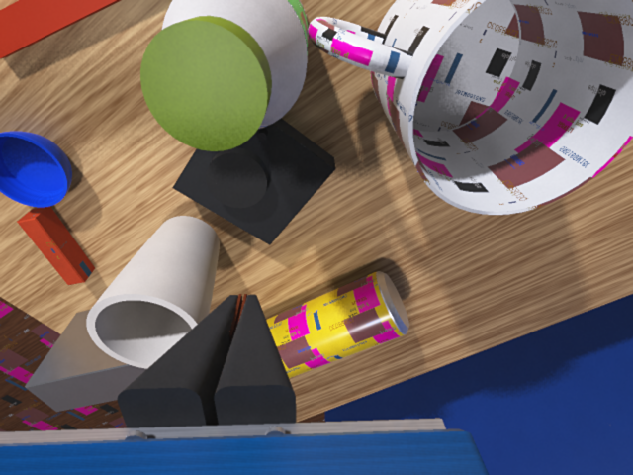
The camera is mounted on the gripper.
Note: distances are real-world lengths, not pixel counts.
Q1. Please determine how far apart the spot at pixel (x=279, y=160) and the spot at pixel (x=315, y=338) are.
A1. 13.8 cm

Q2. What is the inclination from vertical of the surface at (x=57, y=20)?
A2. 90 degrees

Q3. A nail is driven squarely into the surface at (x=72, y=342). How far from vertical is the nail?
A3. 90 degrees

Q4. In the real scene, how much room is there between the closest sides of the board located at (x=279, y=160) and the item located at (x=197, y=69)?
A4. 1.1 cm

